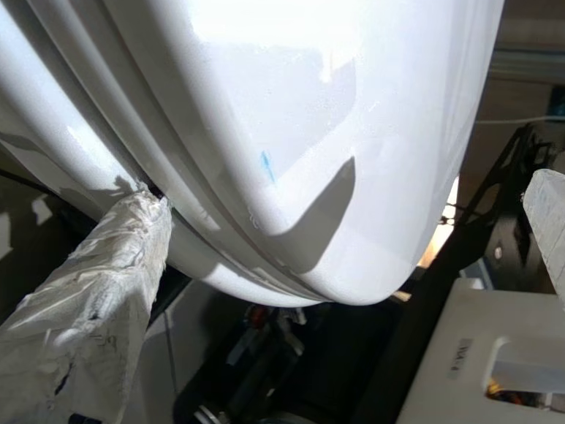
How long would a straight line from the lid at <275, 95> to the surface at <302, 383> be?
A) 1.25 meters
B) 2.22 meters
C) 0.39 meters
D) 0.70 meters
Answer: C)
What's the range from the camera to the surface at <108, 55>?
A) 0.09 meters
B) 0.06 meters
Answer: A)
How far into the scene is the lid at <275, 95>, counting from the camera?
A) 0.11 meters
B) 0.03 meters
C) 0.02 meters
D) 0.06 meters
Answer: A)
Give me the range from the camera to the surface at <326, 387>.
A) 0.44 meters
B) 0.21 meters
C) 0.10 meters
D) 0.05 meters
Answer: A)
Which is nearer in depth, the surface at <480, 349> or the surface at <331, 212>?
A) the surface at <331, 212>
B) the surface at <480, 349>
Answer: A)
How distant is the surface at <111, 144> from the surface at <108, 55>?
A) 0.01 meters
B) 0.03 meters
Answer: B)
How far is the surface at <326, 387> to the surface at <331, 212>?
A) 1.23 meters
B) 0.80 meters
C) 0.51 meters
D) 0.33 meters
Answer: D)
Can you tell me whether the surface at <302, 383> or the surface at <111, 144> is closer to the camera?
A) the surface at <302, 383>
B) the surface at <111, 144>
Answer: B)
